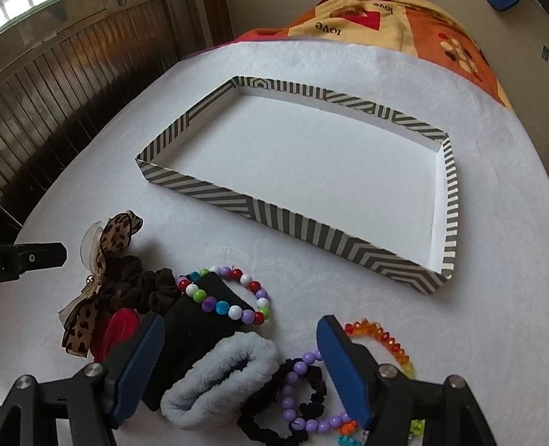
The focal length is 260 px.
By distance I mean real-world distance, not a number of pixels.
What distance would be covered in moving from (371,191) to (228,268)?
0.164 metres

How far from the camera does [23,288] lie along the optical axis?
0.199 metres

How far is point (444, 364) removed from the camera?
158mm

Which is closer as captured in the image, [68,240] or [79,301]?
[79,301]

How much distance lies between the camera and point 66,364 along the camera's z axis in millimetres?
155

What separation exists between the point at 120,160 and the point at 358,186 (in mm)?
308

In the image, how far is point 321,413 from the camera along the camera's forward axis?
138mm

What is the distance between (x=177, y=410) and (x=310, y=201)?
0.684ft

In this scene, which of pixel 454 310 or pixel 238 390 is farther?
pixel 454 310

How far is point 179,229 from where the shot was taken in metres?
0.238

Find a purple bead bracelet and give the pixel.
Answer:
[302,396]

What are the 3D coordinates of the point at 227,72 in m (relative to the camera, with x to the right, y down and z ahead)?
(-0.076, -0.283, 0.423)

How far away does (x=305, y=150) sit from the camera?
296 millimetres

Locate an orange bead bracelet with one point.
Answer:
(381, 339)

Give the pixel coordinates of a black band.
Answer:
[186, 333]

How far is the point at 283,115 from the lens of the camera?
34.3 cm

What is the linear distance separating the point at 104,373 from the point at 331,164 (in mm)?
276

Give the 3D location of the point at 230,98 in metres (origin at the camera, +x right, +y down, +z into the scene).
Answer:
(-0.062, -0.197, 0.369)

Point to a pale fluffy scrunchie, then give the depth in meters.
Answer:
(217,377), 0.129 meters

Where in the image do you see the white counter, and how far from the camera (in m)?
(334, 294), 0.198 m

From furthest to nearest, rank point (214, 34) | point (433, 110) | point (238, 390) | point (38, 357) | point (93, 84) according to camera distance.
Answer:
point (214, 34) > point (93, 84) > point (433, 110) > point (38, 357) > point (238, 390)

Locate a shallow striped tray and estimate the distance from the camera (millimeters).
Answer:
(274, 210), 210 millimeters

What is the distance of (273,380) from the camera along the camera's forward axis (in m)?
0.144
